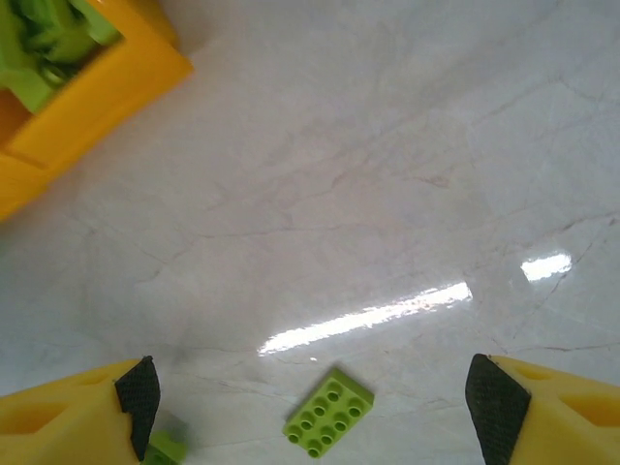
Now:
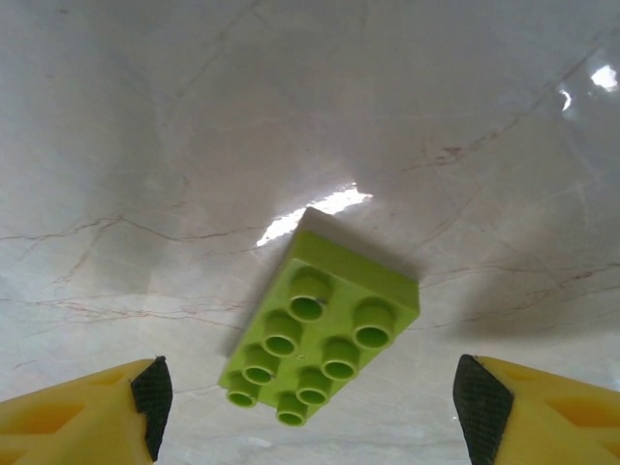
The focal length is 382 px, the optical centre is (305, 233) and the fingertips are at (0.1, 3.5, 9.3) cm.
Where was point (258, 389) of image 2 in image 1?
[302, 434]
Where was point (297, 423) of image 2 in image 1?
[316, 456]
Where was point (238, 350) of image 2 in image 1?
[298, 414]
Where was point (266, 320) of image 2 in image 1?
[315, 400]
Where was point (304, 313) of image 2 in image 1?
[331, 399]
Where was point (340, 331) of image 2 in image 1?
[343, 410]
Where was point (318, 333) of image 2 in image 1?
[334, 409]
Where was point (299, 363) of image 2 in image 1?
[322, 424]
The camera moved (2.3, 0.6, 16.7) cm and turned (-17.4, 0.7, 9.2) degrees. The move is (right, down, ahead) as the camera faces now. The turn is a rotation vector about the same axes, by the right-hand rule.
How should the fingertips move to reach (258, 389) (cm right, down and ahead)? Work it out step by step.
In image 1: (302, 434)
Lens distortion: small
With the camera's turn undone = (302, 434) rotated by (17.4, -0.7, -9.2) degrees = (318, 302)
Disparity in y = 302 - 389 = -87 px
Pixels from centre = 302 - 233 = 69 px
Depth = (focal length × move down - pixels from centre × move ahead) / disparity = (382 × 0.6 - 69 × 16.7) / (-87) = (229.2 - 1152.3) / (-87) = -923.1 / (-87) = 10.6 cm
Right of the camera = (x - centre x) × depth / focal length = (258 - 305) × 10.6 / 382 = -1.3 cm
Down from the camera = (y - centre y) × depth / focal length = (389 - 233) × 10.6 / 382 = 4.3 cm
From the fingertips = (right, down, depth) - fingertips = (-1.3, 4.3, 10.6) - (0.1, 3.5, 9.3) = (-1.4, 0.8, 1.3) cm
Between the fingers? maybe
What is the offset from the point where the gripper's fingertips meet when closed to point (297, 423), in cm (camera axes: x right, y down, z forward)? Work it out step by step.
In image 1: (316, 456)
Lens distortion: small
With the camera's turn undone = (316, 456) rotated by (17.4, -0.7, -9.2) degrees = (333, 317)
Disparity in y = 317 - 423 = -106 px
Pixels from centre = 317 - 233 = 84 px
Depth = (focal length × move down - pixels from centre × move ahead) / disparity = (382 × 0.6 - 84 × 16.7) / (-106) = (229.2 - 1402.8) / (-106) = -1173.6 / (-106) = 11.1 cm
Right of the camera = (x - centre x) × depth / focal length = (297 - 305) × 11.1 / 382 = -0.2 cm
Down from the camera = (y - centre y) × depth / focal length = (423 - 233) × 11.1 / 382 = 5.5 cm
From the fingertips = (right, down, depth) - fingertips = (-0.2, 5.5, 11.1) - (0.1, 3.5, 9.3) = (-0.3, 2.0, 1.8) cm
Between the fingers? no
